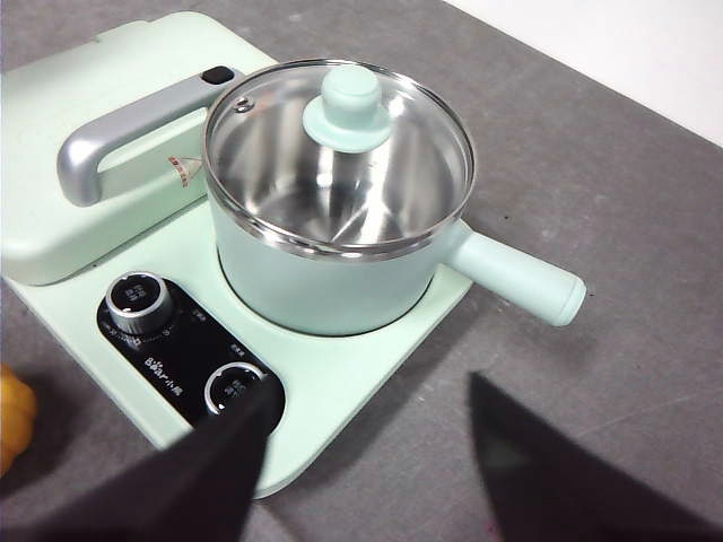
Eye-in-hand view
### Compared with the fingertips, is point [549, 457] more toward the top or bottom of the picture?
Point [549, 457] is nearer the bottom of the picture than the fingertips.

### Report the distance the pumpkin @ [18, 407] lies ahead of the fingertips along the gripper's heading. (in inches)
Around 5.4 inches forward.

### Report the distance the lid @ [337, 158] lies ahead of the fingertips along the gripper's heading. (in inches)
Around 7.0 inches forward.

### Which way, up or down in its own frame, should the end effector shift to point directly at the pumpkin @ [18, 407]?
It's down in the gripper's frame.

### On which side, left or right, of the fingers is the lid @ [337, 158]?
Should be left.

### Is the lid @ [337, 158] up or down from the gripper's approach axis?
Move up.

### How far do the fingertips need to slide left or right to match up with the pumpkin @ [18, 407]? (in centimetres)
20.1 centimetres left, approximately.

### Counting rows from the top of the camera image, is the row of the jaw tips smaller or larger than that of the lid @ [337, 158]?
The row number is larger for the jaw tips.

